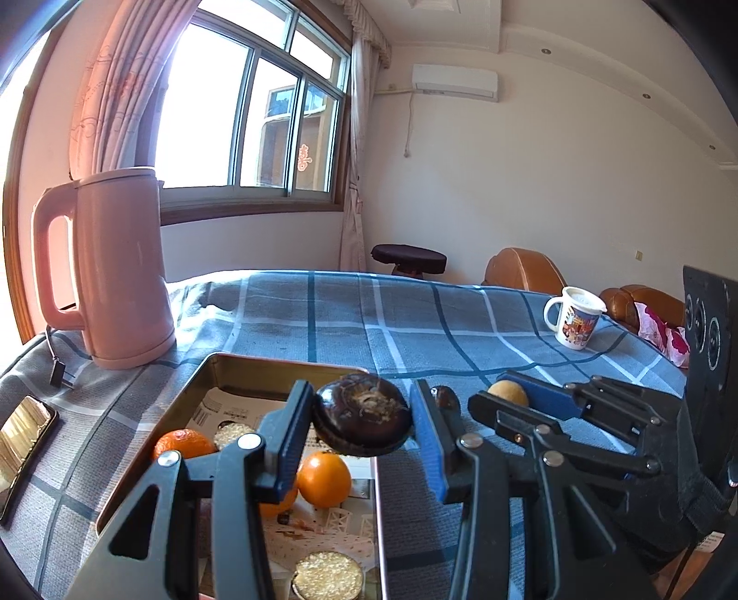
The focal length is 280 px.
the dark purple round fruit, width
Give it in cm. Use a full sentence. Answer: Edge to edge, the dark purple round fruit spans 3.9 cm.
Ranking the metal tin tray and the printed white mug by distance from the camera, which comes out farther? Use a full sentence. Answer: In this photo, of the metal tin tray and the printed white mug, the more distant one is the printed white mug.
What is the Euclidean distance between the pink electric kettle located at (120, 267) and the dark purple round fruit located at (364, 423), in cm? Use a full sentence. Answer: As the crow flies, the pink electric kettle to the dark purple round fruit is 31.3 cm.
Roughly how far is the printed white mug located at (574, 323) from the metal tin tray located at (276, 363) in the actual scene, in cm? Use a full sentence. Answer: Going straight from the printed white mug to the metal tin tray covers 50.4 cm.
What's nearer the camera in this picture, the pink electric kettle or the dark purple round fruit? Use a full sentence. Answer: Of the pink electric kettle and the dark purple round fruit, the one in front from the camera's view is the dark purple round fruit.
